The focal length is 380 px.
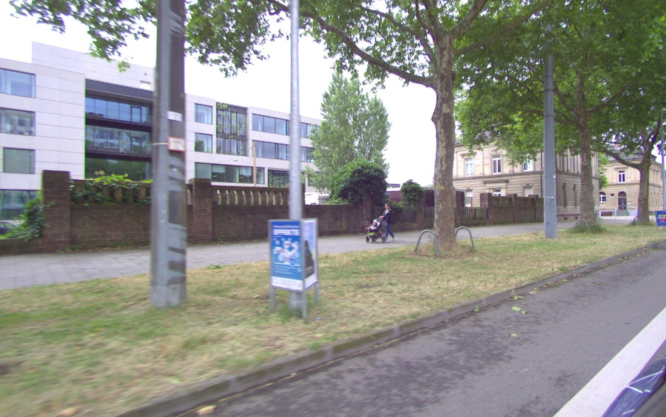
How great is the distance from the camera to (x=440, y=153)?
10.8 meters

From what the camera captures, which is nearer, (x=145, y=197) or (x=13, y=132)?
(x=145, y=197)

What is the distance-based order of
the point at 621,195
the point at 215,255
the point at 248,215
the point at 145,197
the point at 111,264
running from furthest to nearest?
the point at 621,195 → the point at 248,215 → the point at 145,197 → the point at 215,255 → the point at 111,264

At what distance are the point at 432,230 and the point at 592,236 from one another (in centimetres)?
1150

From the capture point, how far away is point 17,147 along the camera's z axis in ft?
124

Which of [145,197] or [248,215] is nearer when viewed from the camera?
[145,197]

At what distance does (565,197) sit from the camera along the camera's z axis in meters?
41.6

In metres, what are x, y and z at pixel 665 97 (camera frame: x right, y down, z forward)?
(17.80, -5.74, 19.85)

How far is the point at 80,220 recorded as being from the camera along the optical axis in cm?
1248

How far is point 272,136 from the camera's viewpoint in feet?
186

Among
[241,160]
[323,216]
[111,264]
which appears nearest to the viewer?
[111,264]

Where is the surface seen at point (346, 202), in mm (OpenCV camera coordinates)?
(740, -340, 20210)

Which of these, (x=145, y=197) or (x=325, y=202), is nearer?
(x=145, y=197)

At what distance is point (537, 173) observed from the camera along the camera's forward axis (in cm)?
4094

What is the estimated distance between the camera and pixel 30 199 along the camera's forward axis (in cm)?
1189

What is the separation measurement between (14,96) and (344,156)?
3348 centimetres

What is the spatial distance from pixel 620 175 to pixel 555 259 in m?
78.3

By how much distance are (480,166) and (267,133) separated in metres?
30.3

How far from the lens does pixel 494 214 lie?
30307 millimetres

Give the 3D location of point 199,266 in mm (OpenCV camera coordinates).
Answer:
(-3201, 1326, 9063)

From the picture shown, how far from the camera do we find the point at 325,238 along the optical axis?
1674 cm

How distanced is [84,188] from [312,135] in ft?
89.2

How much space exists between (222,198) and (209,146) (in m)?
38.1
